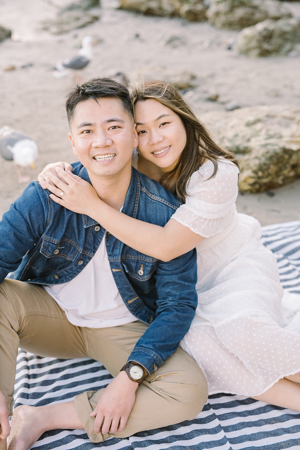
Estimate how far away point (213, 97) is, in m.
7.754
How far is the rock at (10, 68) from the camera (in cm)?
961.7
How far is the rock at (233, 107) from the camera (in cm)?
731.6
